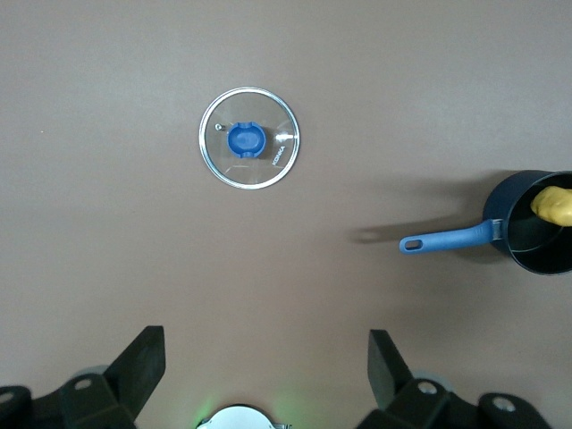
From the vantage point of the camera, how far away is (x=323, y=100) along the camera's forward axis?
58.5cm

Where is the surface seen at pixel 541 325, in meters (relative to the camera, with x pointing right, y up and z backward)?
(0.498, -0.212, -0.678)

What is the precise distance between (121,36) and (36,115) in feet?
0.673

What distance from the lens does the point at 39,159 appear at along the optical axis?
0.612 m

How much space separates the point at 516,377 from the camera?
0.704m

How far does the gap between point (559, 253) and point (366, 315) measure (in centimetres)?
35.4

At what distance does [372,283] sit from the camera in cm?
66.1

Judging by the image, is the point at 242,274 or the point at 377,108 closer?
the point at 377,108

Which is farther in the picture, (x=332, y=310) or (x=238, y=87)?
(x=332, y=310)

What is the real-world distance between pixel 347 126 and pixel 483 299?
426 millimetres

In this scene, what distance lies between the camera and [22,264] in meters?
0.659

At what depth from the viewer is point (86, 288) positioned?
26.35 inches

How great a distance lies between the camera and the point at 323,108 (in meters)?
0.589

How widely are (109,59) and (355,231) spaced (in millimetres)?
515

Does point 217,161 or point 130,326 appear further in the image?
point 130,326

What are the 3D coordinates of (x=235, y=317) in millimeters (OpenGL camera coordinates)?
(-105, -195, -680)

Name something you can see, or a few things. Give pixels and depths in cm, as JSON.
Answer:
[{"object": "lid", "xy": [249, 138], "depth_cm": 55.1}, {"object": "potato", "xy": [556, 205], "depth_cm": 52.1}, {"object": "pot", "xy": [528, 246], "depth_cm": 63.3}]

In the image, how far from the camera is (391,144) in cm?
60.1
